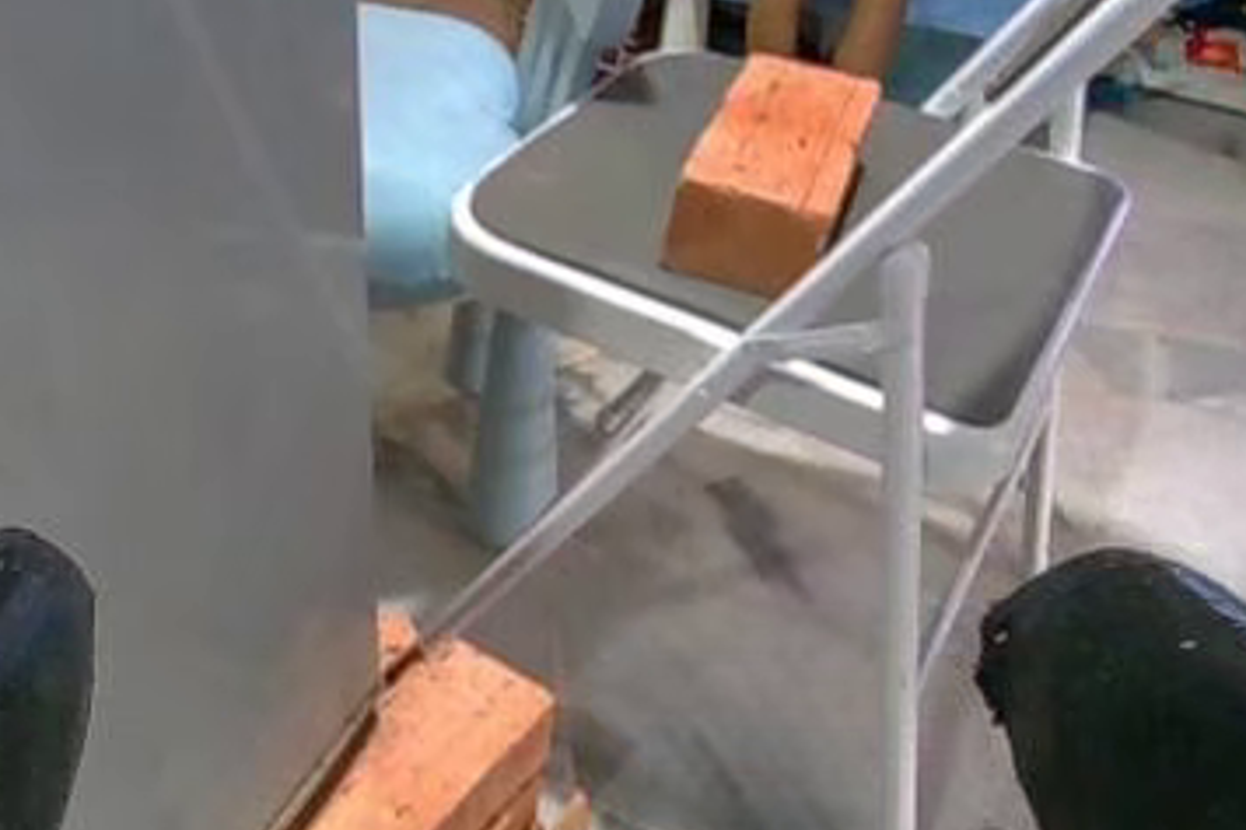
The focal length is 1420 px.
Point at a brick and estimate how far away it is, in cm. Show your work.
Position in the image: (771, 169)
Edge pixels: (686, 151), (847, 197)
Size in pixels = √((847 - 686)² + (197 - 151)²) = 167 px
Physical size ≈ 10.1 cm
Distance from the camera = focal length × physical size / size in pixels = 1420 × 10.1 / 167 = 85.9 cm
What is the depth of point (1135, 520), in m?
1.333
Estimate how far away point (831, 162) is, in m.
0.869
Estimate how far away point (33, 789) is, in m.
0.092
